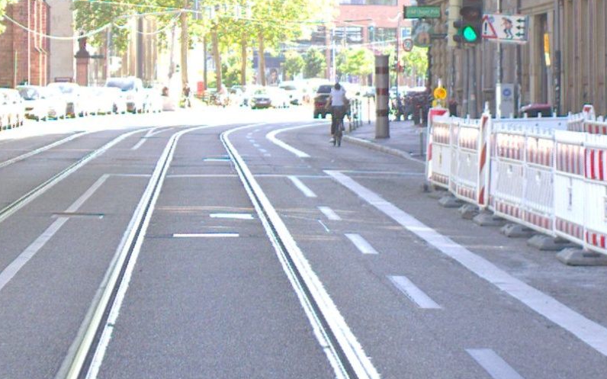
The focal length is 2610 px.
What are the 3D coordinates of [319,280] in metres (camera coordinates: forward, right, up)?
(19.74, 0.12, -0.68)

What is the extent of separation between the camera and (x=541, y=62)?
201 feet

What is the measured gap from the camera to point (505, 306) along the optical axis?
1749 cm

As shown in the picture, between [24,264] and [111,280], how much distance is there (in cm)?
149

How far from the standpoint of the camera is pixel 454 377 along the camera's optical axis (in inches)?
522

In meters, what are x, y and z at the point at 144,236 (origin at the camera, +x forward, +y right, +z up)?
(25.21, -1.53, -0.45)

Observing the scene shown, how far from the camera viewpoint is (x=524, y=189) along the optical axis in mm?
28633

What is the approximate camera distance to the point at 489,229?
26.6 meters

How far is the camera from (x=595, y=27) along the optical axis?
5317cm

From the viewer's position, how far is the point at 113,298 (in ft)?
59.6

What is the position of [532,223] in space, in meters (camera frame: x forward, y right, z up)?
(26.79, 2.33, -0.34)

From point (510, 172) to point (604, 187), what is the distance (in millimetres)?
7011

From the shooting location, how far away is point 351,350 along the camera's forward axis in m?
14.7

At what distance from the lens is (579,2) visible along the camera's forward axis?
175 ft
